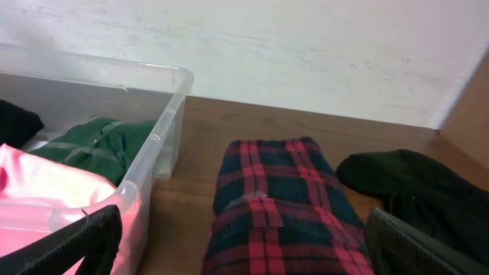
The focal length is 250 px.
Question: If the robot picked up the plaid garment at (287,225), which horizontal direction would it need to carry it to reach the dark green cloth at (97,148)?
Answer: left

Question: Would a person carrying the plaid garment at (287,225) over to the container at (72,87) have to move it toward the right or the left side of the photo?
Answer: left

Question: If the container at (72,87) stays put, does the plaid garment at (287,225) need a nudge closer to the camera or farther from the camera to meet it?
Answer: farther

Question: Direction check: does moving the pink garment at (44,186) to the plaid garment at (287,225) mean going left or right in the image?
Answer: right

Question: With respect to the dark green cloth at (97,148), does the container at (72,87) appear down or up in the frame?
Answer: up

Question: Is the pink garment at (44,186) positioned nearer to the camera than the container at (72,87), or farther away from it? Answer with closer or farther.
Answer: closer

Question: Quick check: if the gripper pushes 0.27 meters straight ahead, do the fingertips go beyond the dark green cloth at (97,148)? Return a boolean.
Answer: True

